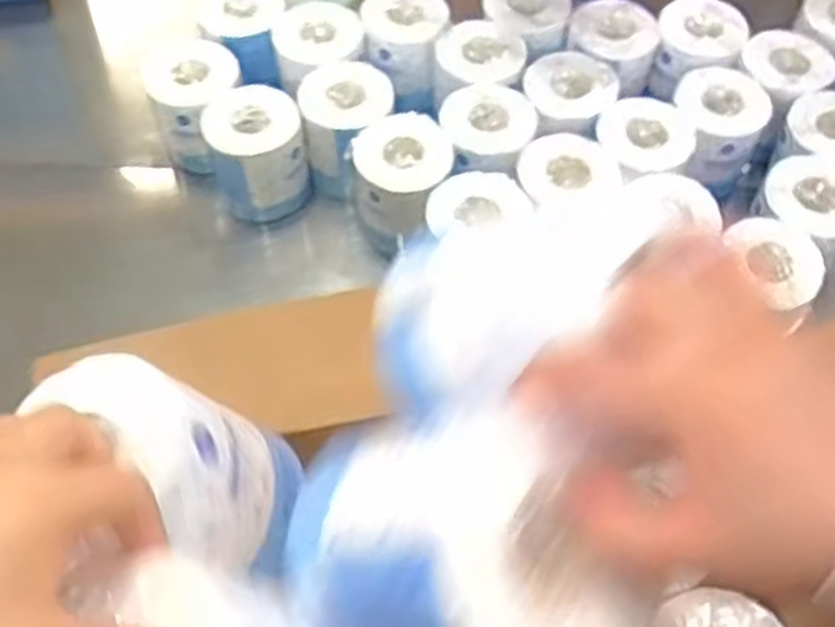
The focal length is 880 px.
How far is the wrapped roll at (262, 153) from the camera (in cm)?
95.6
